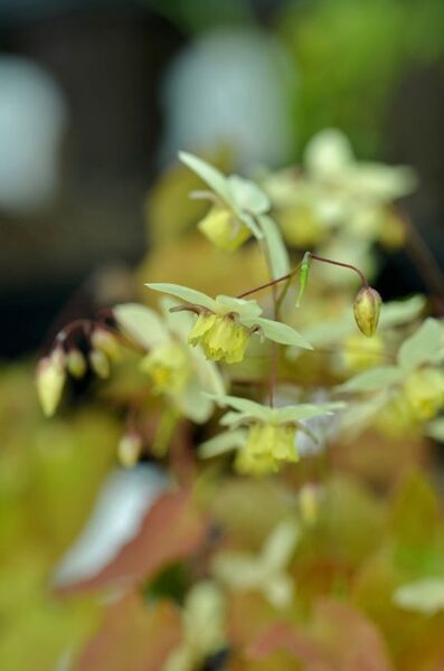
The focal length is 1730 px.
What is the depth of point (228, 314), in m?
0.23
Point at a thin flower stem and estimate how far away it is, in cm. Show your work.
Pixel: (296, 271)
Edges: (237, 296), (356, 266)
Apparent size = √((356 − 237)² + (296 − 266)²) = 123 px
Real size ≈ 1.6 cm
Distance from the camera = focal length × real size / apparent size = 1730 × 1.6 / 123 = 22.5 cm
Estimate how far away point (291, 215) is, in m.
0.34
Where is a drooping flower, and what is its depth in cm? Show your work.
Pixel: (228, 323)
Edges: (147, 285), (311, 348)
Apparent size = √((311 − 147)² + (348 − 285)²) = 176 px
Real size ≈ 2.4 cm
Distance from the camera = focal length × real size / apparent size = 1730 × 2.4 / 176 = 23.6 cm
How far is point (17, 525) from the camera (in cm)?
35.0
